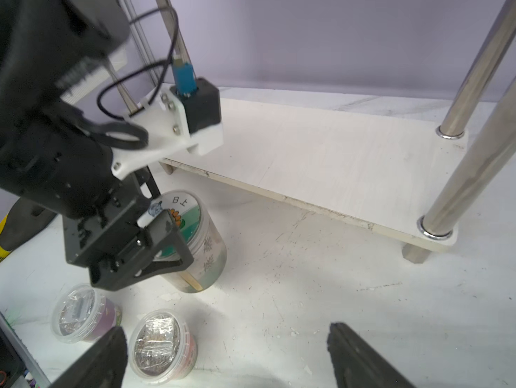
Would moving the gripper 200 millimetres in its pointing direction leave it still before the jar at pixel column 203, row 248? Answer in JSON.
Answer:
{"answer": false}
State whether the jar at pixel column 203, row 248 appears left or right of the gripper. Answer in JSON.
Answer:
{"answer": "left"}
